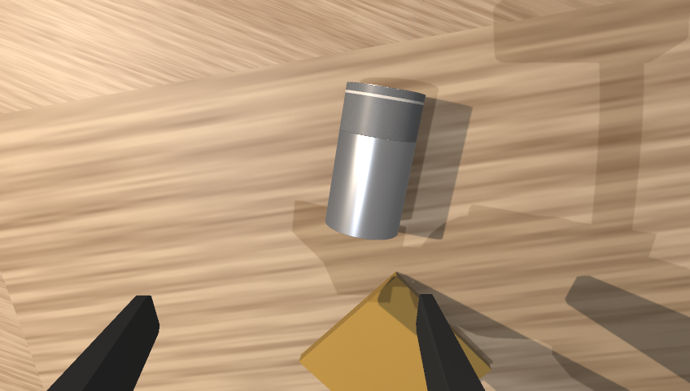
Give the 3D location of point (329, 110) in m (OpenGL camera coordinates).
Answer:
(-0.007, 0.039, -0.189)

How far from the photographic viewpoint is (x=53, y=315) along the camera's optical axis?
224 millimetres

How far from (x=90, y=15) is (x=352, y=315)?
0.615ft

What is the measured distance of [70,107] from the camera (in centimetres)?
19.7

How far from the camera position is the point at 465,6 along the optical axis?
17.6 centimetres

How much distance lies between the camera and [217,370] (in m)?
0.225

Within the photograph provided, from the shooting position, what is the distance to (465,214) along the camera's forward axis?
0.196 m

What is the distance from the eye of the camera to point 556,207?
19.2 centimetres

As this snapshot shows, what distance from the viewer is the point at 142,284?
0.216m

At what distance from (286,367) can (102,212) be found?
12.6 cm

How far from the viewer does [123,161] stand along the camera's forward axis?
0.660ft

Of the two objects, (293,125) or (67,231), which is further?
(67,231)

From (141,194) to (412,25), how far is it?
153 mm

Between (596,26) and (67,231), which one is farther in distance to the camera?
(67,231)

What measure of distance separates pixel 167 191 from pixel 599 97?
0.206 metres

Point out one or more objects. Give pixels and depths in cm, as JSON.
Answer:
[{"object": "tile", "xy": [378, 344], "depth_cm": 20.7}, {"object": "battery", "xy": [373, 160], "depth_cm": 16.0}]

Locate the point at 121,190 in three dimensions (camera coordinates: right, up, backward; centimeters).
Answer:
(-11.2, 0.3, -20.5)
